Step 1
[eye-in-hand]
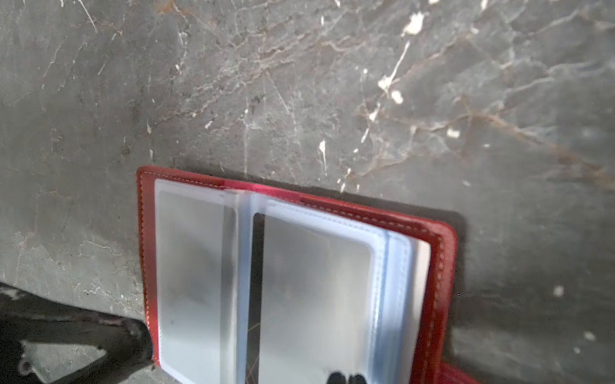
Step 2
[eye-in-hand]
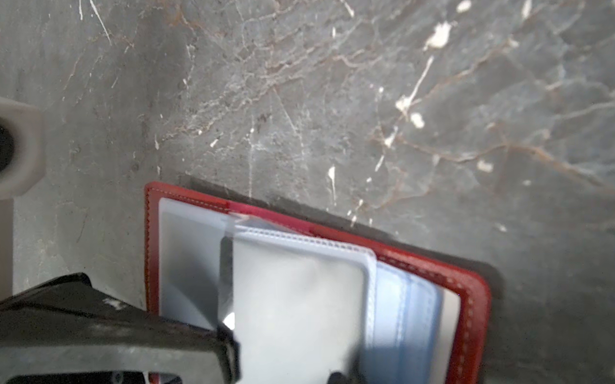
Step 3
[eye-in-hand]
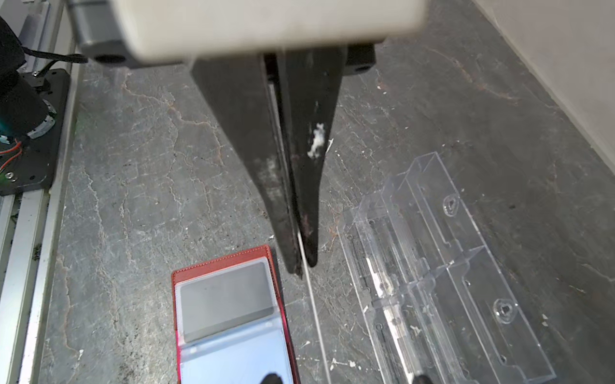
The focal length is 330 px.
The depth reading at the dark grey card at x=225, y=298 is 13 inches.
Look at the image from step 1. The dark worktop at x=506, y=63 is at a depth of 3 inches.
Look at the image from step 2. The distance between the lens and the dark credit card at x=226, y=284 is 5 inches.
